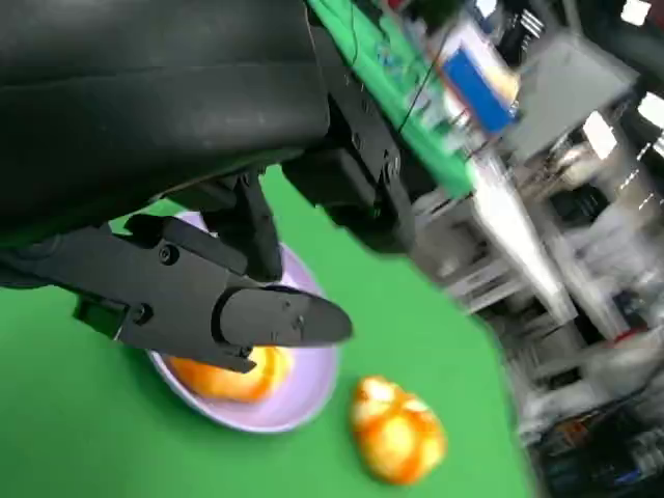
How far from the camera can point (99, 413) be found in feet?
0.782

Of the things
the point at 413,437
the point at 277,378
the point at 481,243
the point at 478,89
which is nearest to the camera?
the point at 277,378

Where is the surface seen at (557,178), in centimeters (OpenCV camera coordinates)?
(167.2, -54.7, 308.5)

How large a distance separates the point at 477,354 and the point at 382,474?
0.374 m

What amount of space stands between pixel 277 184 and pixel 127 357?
0.303 meters

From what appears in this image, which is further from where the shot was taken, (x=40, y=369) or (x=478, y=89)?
(x=478, y=89)

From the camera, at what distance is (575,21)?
4066mm

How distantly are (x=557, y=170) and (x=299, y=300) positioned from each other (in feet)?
11.323

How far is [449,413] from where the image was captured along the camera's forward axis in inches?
20.37

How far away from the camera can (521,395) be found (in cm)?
268.3

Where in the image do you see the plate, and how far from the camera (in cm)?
(302,398), 34.4 cm

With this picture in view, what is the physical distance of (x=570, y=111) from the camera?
1.306 meters

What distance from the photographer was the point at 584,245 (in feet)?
10.515

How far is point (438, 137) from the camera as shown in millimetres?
1009

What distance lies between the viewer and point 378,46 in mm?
1045

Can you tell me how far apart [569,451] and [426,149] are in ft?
7.622

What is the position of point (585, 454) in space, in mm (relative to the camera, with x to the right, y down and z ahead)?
(1429, 1183, 2326)

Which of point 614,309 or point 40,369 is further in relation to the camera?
point 614,309
